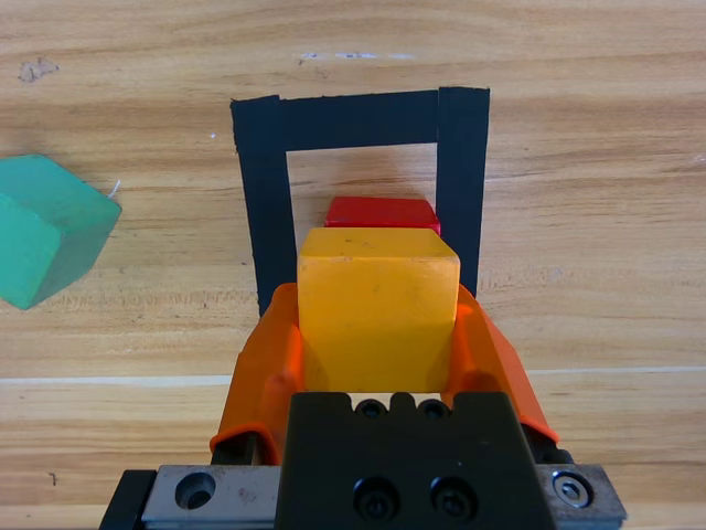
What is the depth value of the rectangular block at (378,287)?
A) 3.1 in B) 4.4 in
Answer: B
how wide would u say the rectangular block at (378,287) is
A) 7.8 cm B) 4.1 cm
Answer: B
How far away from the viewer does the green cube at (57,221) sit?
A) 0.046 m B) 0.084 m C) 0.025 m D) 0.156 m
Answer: D
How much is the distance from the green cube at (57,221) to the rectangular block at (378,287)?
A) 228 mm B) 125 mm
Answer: B
